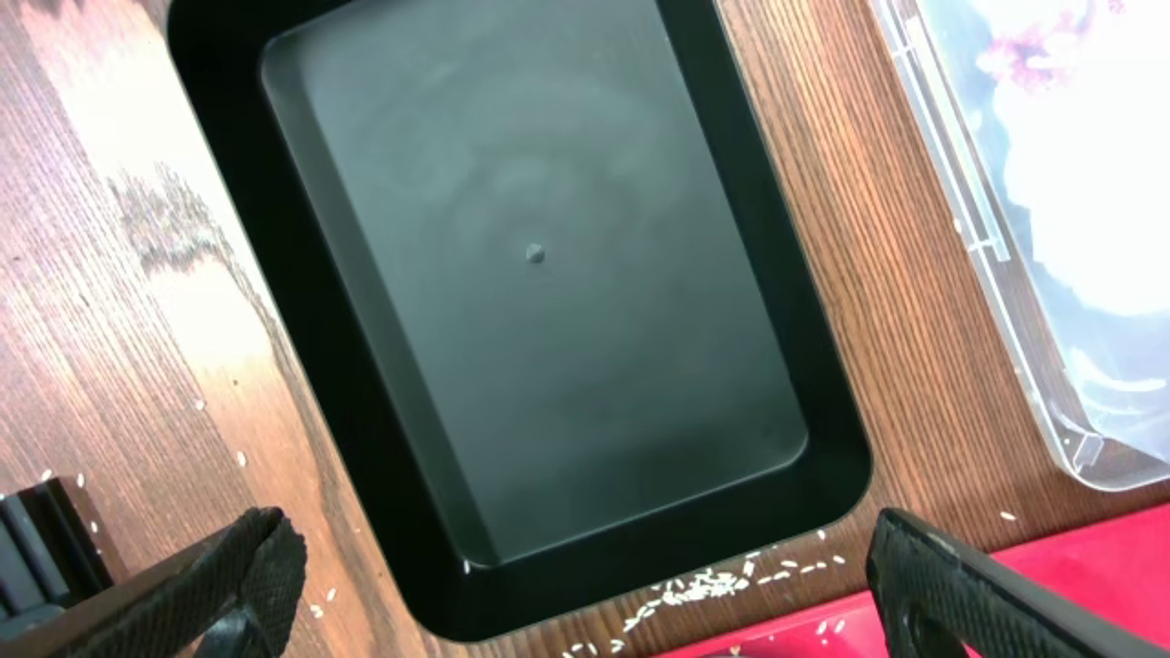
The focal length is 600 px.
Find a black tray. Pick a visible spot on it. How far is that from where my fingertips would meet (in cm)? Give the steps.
Where the fingertips would meet: at (580, 539), depth ≈ 9.5 cm
Black tray: at (494, 156), depth ≈ 25.2 cm
Ahead = object depth - fingertip depth = 25.2 - 9.5 = 15.7 cm
Right of the fingertips ≈ -3.8 cm
Down from the fingertips ≈ -10.8 cm
Total distance = √(ahead² + right² + down²) = √(15.7² + (-3.8)² + (-10.8)²) = 19.4 cm
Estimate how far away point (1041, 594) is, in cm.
6.5
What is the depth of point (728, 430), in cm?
26.0
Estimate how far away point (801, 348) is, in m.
0.243
